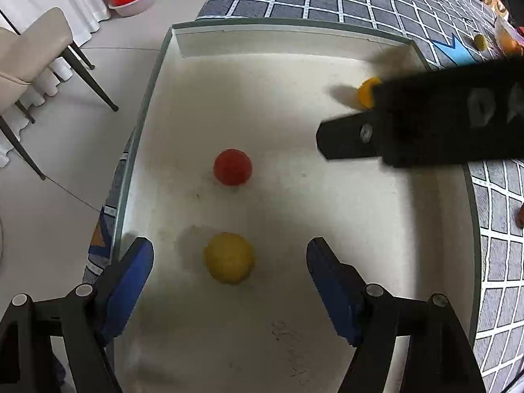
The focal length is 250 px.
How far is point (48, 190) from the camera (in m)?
0.822
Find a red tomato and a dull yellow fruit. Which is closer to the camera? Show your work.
Red tomato: pixel (232, 167), depth ≈ 13.2 cm
Dull yellow fruit: pixel (229, 257), depth ≈ 11.0 cm
Depths: 11.0 < 13.2
Answer: dull yellow fruit
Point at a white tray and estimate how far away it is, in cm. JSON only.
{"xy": [144, 126], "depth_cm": 13.6}
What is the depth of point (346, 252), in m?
0.123
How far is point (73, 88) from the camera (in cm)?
101.6
